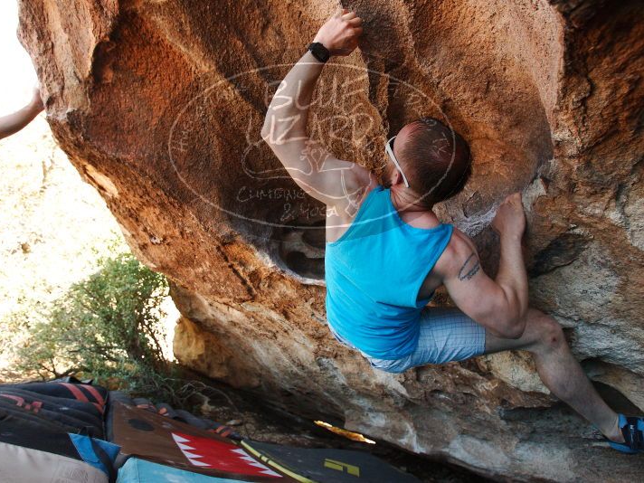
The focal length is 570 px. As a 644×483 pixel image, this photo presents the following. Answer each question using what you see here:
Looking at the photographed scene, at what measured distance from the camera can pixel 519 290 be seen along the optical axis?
1.81 meters

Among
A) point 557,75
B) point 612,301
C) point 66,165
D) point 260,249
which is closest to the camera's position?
point 557,75

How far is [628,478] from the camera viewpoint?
2567 millimetres

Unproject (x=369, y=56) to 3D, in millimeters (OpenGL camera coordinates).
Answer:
(166, 649, -1988)

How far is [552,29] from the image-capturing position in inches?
56.8

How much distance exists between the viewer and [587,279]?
2.02m

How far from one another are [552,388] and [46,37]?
7.91 ft

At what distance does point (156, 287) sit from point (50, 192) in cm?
285

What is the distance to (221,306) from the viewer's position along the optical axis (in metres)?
3.26

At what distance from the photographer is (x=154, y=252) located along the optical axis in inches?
115

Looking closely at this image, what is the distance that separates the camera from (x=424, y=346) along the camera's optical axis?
2.12 metres

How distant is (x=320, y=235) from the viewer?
281 centimetres

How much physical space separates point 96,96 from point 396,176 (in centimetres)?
126

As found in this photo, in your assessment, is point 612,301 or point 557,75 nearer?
point 557,75

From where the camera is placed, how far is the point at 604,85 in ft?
4.74

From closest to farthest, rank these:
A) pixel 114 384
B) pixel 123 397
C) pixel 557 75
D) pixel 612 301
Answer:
pixel 557 75
pixel 612 301
pixel 123 397
pixel 114 384

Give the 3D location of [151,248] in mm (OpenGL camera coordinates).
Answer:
(-874, -35, -2888)

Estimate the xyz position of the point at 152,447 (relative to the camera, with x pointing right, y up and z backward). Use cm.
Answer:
(-79, -96, -262)

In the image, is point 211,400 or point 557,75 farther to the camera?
point 211,400

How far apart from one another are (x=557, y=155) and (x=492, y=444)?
71.9 inches

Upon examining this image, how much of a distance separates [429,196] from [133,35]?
4.17 feet

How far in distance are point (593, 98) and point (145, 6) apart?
1513 mm
